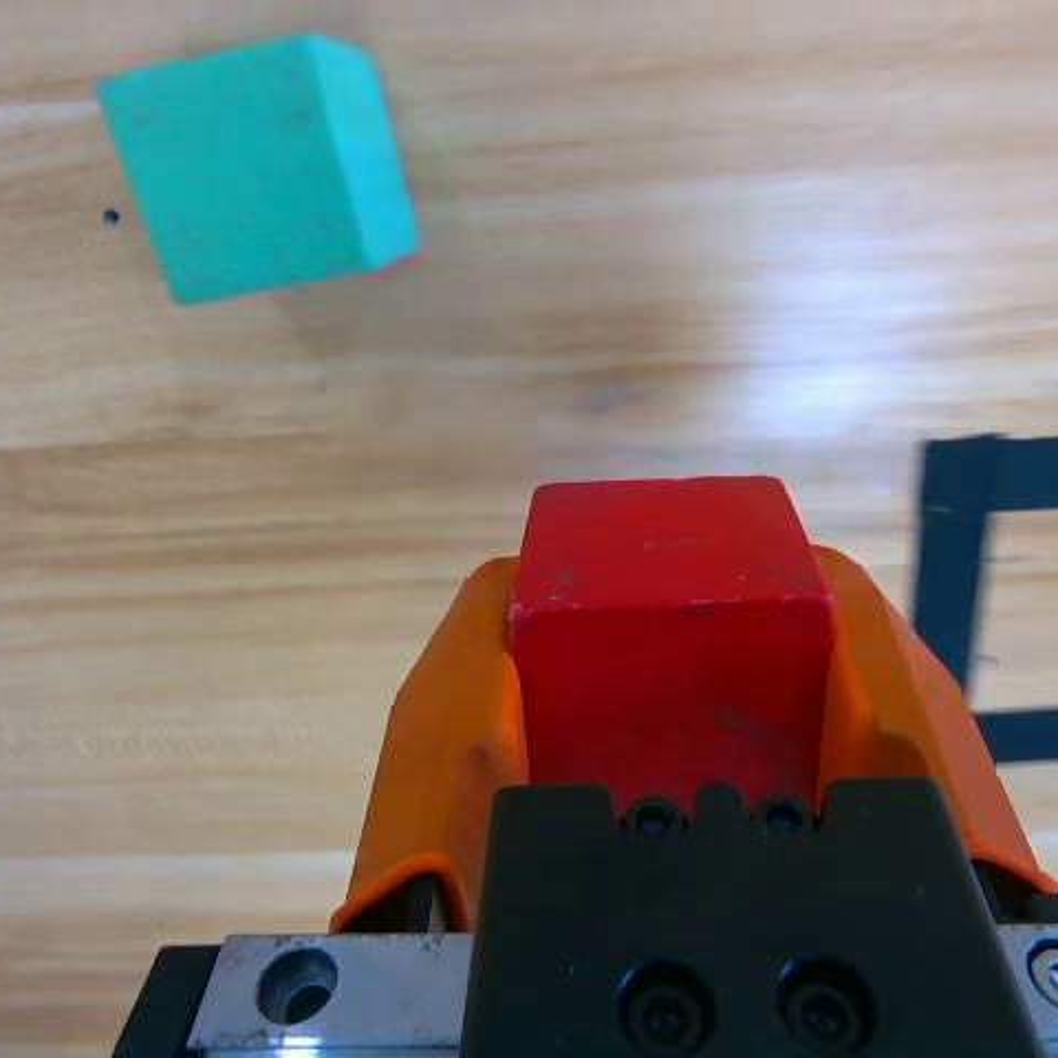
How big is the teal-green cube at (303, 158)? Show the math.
Actual span ≈ 5.2 cm
Opposite edges: (138, 197), (393, 138)
Span in the image = √((393 - 138)² + (197 - 138)²) = 262 px
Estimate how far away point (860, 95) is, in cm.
18.3
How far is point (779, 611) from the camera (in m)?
0.111
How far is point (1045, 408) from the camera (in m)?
0.210
